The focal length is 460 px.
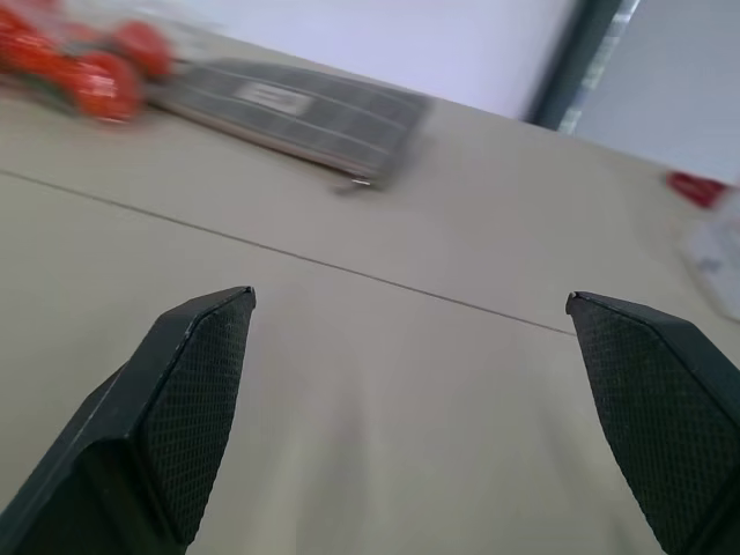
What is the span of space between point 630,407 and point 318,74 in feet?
1.224

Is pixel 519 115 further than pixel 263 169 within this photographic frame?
Yes

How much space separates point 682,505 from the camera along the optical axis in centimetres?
6.4

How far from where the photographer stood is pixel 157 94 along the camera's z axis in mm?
348

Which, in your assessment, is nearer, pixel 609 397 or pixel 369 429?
pixel 609 397

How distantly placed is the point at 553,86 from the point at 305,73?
56.6cm

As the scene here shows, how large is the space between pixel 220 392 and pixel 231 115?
0.305m

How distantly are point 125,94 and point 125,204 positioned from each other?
0.116 metres

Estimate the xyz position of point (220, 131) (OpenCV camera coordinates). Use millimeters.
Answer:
(-113, -115, 355)

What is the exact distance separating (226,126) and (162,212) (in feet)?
0.364

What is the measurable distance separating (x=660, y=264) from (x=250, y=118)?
31.5 cm

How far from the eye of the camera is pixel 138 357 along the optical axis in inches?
2.58

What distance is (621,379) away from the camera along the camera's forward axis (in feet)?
0.262

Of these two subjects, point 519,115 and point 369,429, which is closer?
point 369,429

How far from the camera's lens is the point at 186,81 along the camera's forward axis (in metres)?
0.371

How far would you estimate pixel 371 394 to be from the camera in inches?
7.10

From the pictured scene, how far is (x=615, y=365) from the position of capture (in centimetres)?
8.2

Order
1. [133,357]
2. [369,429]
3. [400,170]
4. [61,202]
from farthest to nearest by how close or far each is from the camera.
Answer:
[400,170] > [61,202] > [369,429] > [133,357]

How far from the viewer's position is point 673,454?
0.067 meters

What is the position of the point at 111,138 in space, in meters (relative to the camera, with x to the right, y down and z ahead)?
(-0.172, -0.095, 0.307)

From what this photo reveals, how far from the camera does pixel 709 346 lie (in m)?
0.069

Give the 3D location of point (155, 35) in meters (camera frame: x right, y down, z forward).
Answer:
(-0.170, -0.198, 0.368)

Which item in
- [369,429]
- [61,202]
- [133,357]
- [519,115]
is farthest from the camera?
[519,115]
